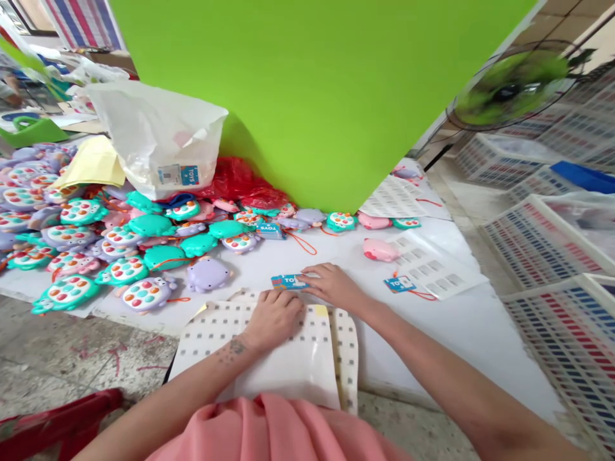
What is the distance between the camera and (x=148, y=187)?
375 mm

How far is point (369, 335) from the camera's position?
0.402 meters

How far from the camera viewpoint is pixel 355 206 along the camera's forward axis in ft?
1.999

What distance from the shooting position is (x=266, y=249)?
49.0 centimetres

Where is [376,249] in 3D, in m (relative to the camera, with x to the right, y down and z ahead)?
(0.158, 0.060, 0.530)

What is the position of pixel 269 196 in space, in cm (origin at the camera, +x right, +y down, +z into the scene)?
(-10.7, -12.4, 53.1)

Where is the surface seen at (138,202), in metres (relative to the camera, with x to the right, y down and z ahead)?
(-0.384, -0.086, 0.384)

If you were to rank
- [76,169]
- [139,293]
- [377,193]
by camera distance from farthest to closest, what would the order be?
[377,193] → [76,169] → [139,293]

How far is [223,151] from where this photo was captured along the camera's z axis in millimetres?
459

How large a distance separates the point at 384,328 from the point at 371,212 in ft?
1.323

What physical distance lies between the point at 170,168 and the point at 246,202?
0.672 feet

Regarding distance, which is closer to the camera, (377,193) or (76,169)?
(76,169)

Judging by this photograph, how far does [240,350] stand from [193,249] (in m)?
0.269

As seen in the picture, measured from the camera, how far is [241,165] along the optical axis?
46.9 centimetres

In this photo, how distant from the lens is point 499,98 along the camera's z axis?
1.299 meters

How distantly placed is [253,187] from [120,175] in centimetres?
32.1

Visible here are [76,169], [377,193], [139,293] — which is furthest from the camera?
[377,193]

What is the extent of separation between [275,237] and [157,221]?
0.283m

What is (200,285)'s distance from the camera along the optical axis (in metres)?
0.364

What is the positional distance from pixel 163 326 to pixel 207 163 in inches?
18.31

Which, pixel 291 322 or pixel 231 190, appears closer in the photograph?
pixel 291 322

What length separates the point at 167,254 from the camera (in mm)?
386
